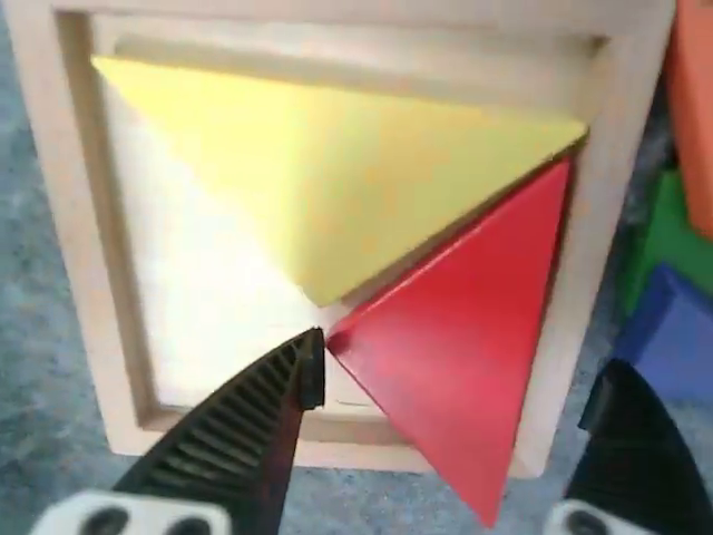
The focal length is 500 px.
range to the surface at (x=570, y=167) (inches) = 4.2
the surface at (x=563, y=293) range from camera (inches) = 4.5
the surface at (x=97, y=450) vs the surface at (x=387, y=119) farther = surface at (x=97, y=450)
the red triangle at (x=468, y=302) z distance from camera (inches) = 4.5
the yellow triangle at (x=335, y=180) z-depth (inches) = 4.3
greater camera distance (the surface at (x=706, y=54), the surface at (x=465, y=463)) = surface at (x=465, y=463)
